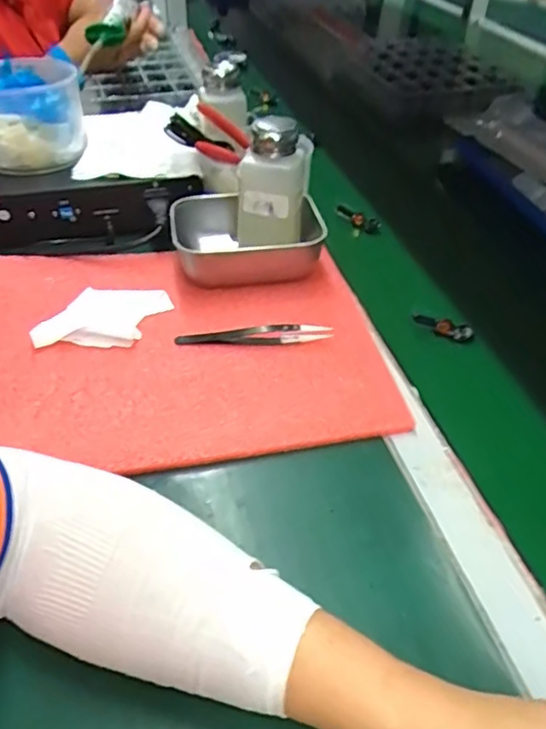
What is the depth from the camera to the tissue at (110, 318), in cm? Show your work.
Edges: (29, 334), (173, 304)
True span parallel to the image plane: about 12.2 cm
Span in the image = sqrt((173 - 29)^2 + (334 - 304)^2) = 147 px
Focal length: about 570 px
Distance = focal length * true span / span in the image = 570 * 12.2 / 147 = 47.3 cm
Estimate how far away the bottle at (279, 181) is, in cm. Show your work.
Edges: (280, 116), (264, 246)
True span parallel to the image plane: about 11.6 cm
Span in the image = sqrt((280 - 264)^2 + (246 - 116)^2) = 131 px
Distance = focal length * true span / span in the image = 570 * 11.6 / 131 = 50.5 cm
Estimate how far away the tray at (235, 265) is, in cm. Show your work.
Edges: (170, 234), (328, 234)
True span parallel to the image plane: about 14.7 cm
Span in the image = 328 - 170 = 158 px
Distance = focal length * true span / span in the image = 570 * 14.7 / 158 = 53.0 cm
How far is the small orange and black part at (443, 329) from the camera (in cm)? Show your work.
Edges: (413, 319), (474, 336)
True span parallel to the image plane: about 5.5 cm
Span in the image = sqrt((474 - 413)^2 + (336 - 319)^2) = 63 px
Distance = focal length * true span / span in the image = 570 * 5.5 / 63 = 49.8 cm
